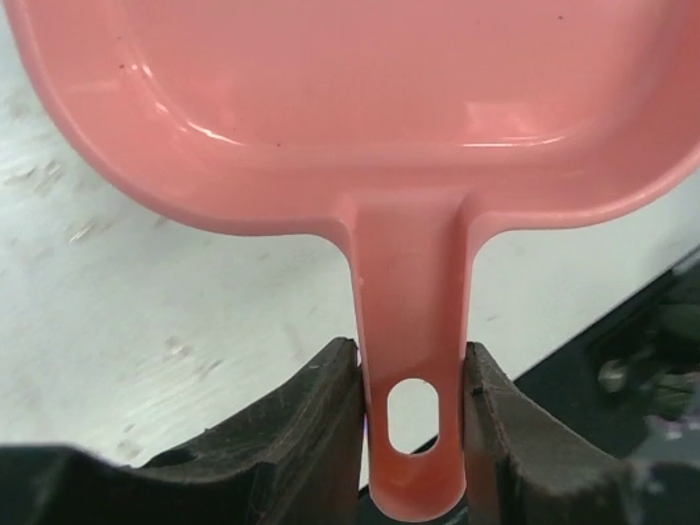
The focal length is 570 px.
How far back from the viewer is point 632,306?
0.494 m

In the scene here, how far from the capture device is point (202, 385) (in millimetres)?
348

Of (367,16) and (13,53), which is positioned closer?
(367,16)

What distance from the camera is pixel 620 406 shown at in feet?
1.615

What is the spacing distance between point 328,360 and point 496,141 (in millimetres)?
68

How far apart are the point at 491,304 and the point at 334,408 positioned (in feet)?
1.148

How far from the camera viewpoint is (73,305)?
1.052 feet

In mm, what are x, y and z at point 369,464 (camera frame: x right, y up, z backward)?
(5, -49, -137)

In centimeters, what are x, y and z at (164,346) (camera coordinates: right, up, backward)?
(-10.4, -4.8, -33.9)

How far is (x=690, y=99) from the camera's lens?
11.6 cm

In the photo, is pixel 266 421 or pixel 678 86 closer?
pixel 266 421

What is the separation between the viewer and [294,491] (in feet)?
0.232

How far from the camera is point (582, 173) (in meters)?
0.129

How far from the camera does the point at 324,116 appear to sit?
141mm

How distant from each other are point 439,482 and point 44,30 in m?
0.125

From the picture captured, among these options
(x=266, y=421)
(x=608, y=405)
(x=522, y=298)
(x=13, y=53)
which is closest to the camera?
(x=266, y=421)

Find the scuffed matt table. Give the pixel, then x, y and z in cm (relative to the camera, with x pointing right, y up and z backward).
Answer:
(33, 253), at (-15.9, 0.4, -31.3)
